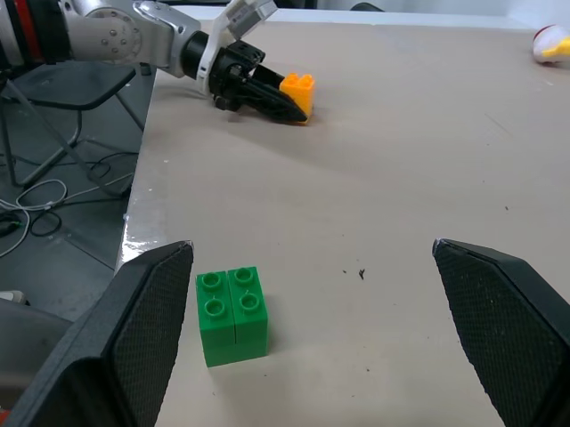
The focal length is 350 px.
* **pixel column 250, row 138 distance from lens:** 338 millimetres
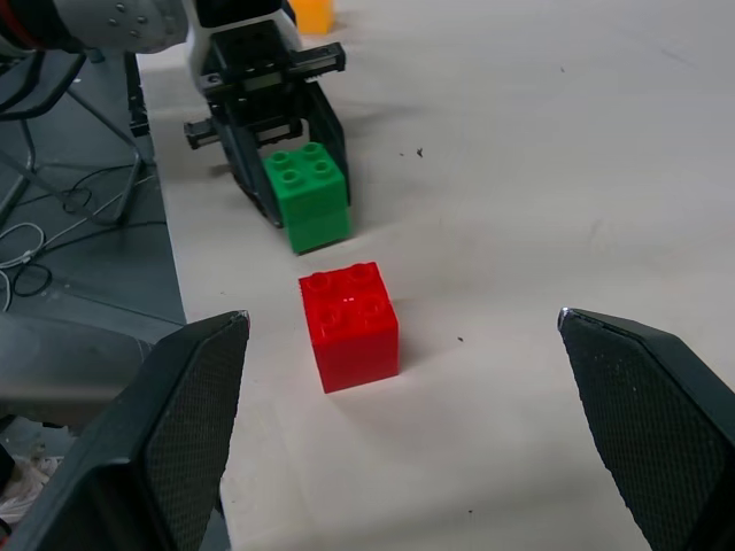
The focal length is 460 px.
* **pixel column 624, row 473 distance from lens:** 77 millimetres
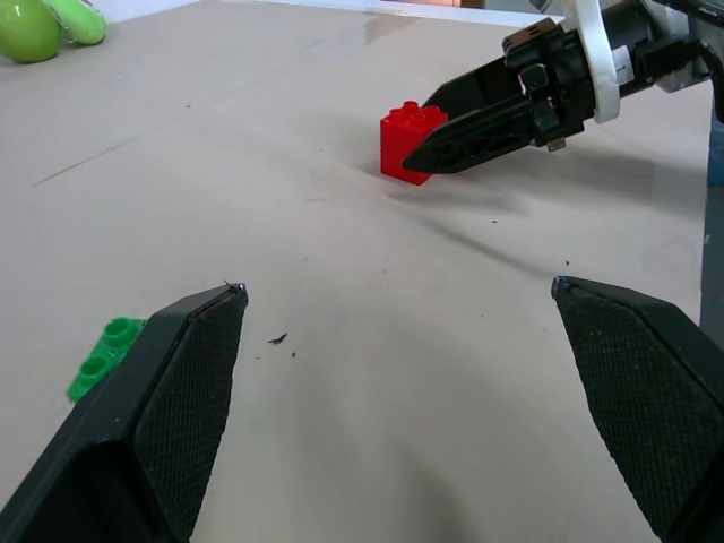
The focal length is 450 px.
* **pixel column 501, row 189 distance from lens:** 272 millimetres
